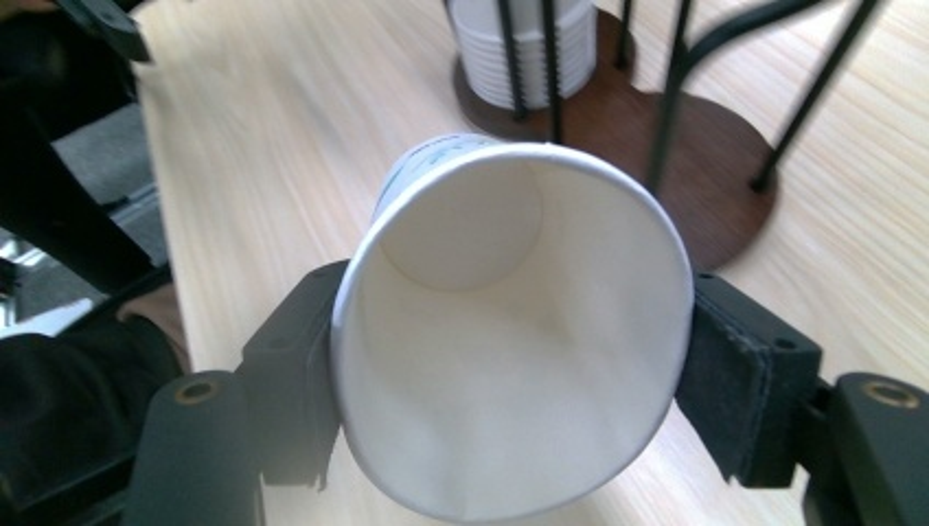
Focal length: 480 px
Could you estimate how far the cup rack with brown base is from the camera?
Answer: Approx. 8.6 inches.
